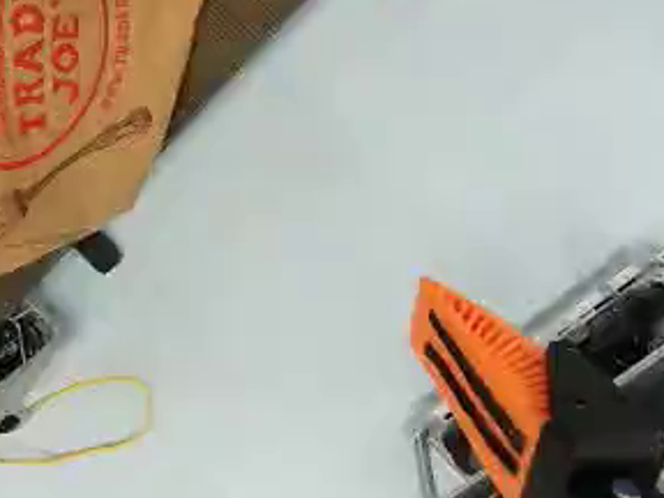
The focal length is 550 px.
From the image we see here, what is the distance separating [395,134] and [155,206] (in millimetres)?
544

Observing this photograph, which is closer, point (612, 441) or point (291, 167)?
point (612, 441)

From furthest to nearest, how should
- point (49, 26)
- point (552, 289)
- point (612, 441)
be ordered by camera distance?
point (552, 289)
point (49, 26)
point (612, 441)

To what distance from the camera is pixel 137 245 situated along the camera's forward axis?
4.067 ft

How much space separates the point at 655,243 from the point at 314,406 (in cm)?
72.7

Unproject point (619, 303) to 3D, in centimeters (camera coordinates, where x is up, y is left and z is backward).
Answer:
(-8.4, -47.7, -111.8)

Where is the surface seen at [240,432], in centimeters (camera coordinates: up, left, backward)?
(-42.4, 21.8, -133.4)

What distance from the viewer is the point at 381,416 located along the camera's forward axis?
129.6 centimetres

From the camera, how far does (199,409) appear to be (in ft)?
4.360

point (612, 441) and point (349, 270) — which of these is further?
point (349, 270)

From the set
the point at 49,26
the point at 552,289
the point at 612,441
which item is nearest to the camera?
the point at 612,441

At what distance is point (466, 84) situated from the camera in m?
1.114

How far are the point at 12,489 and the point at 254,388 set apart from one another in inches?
30.44

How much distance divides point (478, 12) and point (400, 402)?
2.627ft

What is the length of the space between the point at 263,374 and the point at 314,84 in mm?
654

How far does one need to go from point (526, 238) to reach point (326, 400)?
0.532m

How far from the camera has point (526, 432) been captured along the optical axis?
140mm

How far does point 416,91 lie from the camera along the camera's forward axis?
1122 mm

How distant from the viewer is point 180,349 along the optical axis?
1.296 m

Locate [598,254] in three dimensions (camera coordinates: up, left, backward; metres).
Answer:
(-0.002, -0.476, -1.182)

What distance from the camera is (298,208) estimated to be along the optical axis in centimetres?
119.6

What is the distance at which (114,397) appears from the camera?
1339mm

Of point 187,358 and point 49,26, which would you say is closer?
point 49,26
